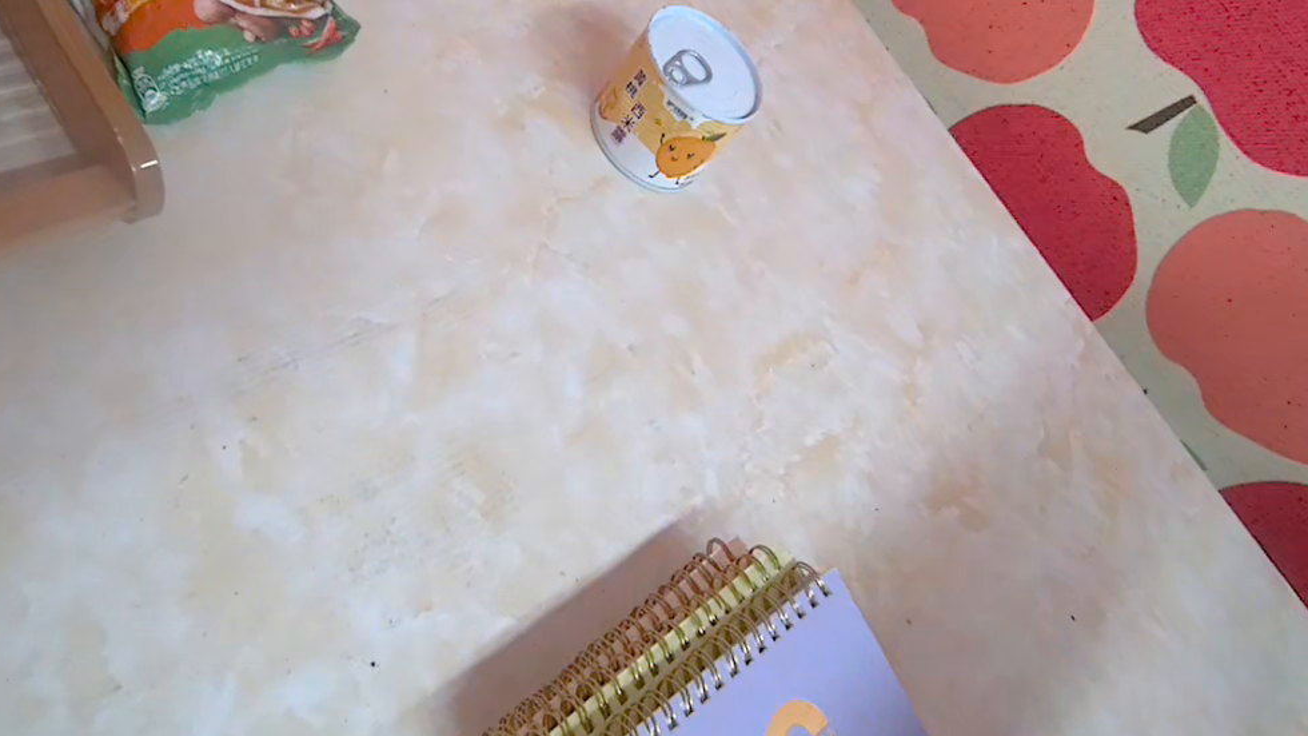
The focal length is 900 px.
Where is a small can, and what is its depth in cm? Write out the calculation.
Position in the image: (673, 106)
Opposite edges: (614, 162), (732, 34)
Span in the image = sqrt((732 - 614)**2 + (162 - 34)**2) = 174 px
True span ~ 9.4 cm
Distance from the camera = focal length * true span / span in the image = 900 * 9.4 / 174 = 48.6 cm
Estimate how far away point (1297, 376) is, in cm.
64.0
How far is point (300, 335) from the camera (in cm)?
36.7
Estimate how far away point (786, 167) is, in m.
0.58
